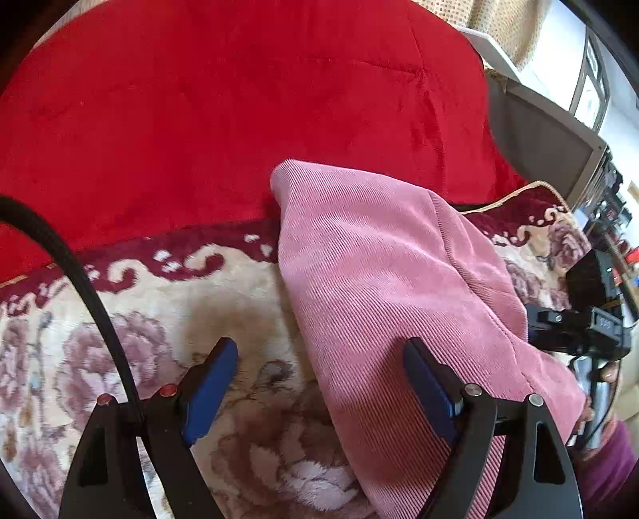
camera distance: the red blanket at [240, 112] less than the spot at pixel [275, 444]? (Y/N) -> N
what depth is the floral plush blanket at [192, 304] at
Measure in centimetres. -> Depth: 20.1 cm.
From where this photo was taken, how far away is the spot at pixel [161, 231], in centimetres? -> Around 26.3 cm.
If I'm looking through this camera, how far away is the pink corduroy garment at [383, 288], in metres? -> Its depth is about 0.155 m.
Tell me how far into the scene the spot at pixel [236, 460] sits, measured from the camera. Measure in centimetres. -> Around 12.3 cm.
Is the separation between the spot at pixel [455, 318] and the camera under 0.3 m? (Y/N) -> Y
